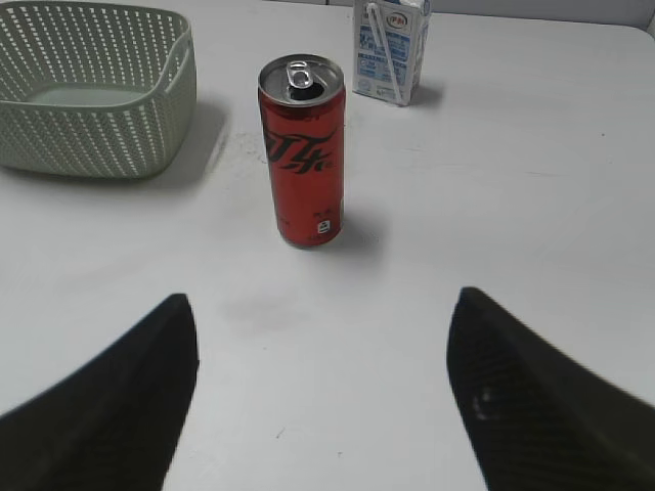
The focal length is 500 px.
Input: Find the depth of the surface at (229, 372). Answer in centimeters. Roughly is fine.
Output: 35
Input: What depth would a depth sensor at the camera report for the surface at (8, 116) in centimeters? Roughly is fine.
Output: 41
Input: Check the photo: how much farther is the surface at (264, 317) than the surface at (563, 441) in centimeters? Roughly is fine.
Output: 31
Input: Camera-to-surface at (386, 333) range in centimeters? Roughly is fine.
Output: 37
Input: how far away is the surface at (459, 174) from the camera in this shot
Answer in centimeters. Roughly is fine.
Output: 47
